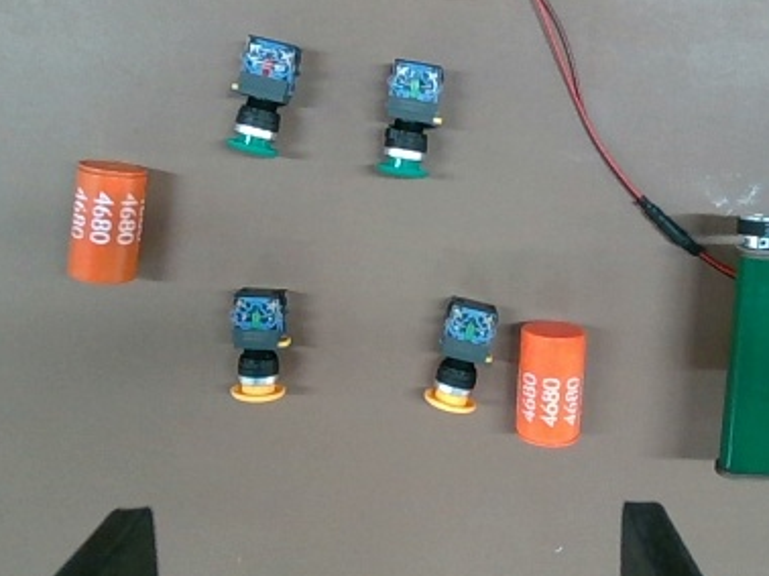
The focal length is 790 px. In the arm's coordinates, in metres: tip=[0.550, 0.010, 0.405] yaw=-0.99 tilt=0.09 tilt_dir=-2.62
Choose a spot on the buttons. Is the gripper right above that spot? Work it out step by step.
Buttons: at (261, 344)
Where the gripper would land: (432, 210)
Gap right in the picture ≈ -0.123 m
Gap up in the picture ≈ -0.089 m
Picture right, in the arm's axes = (cos(yaw), sin(yaw)) = (cos(-0.99), sin(-0.99)) = (0.549, -0.836)
Picture up, in the arm's axes = (-sin(yaw), cos(yaw)) = (0.836, 0.549)
Move = gap right × picture right + gap up × picture up = -0.123 × (0.549, -0.836) + (-0.089) × (0.836, 0.549) = (-0.142, 0.054) m
Target = tip + move = (0.550, 0.010) + (-0.142, 0.054) = (0.408, 0.064) m
Distance to move = √((-0.142)² + 0.054²) = 0.152 m
Lined up (within 0.02 m)? 0.152 ≥ 0.02, so no
